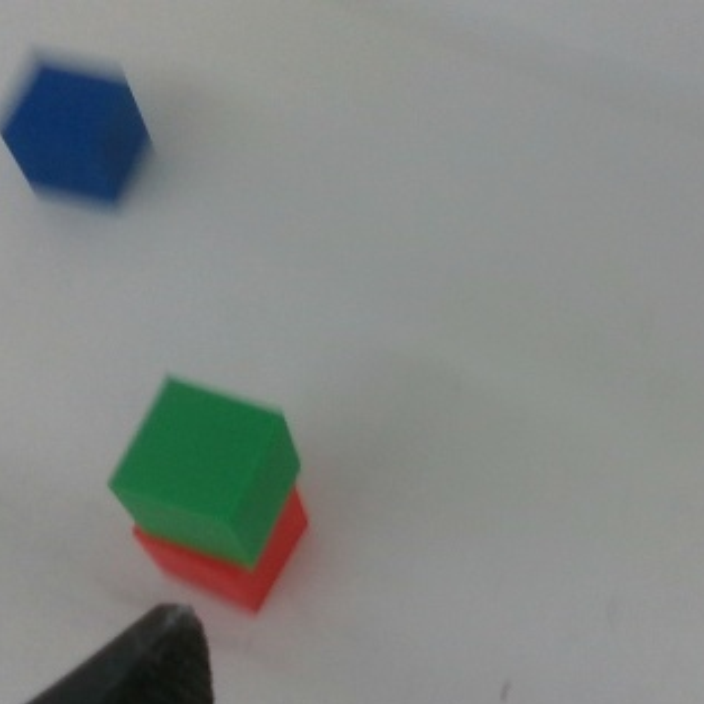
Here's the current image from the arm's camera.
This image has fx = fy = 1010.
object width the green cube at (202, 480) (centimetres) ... 6.4
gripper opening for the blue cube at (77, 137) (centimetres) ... 7.2
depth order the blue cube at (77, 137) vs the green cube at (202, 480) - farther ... blue cube
